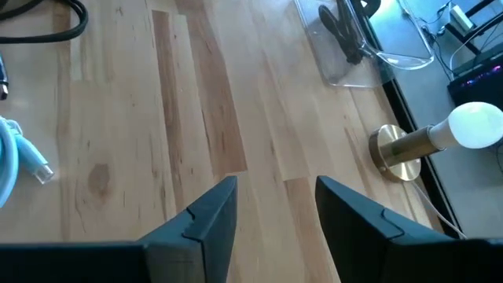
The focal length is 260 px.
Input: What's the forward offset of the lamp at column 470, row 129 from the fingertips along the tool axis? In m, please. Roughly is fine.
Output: 0.20 metres
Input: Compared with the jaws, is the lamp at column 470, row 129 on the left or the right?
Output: right
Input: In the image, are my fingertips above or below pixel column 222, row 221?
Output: above
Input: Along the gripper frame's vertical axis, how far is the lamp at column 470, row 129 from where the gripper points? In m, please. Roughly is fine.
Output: down: 0.04 metres
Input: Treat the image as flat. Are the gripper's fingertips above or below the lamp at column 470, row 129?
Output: below
